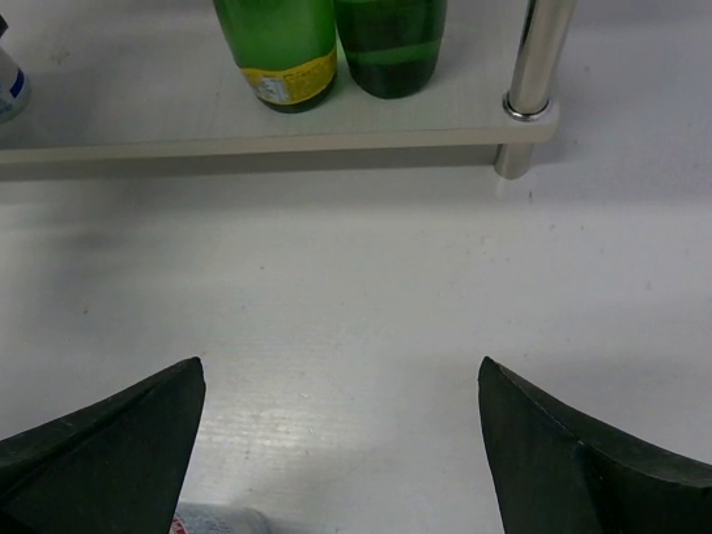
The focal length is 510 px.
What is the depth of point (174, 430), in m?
0.13
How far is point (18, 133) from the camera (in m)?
0.37
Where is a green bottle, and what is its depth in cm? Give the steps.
Pixel: (281, 39)
Edge pixels: (233, 56), (336, 56)
Size in pixels = 336 - 233 = 103 px
True size ≈ 6.3 cm
Distance = focal length × true size / size in pixels = 510 × 6.3 / 103 = 31.2 cm
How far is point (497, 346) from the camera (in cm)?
33.7
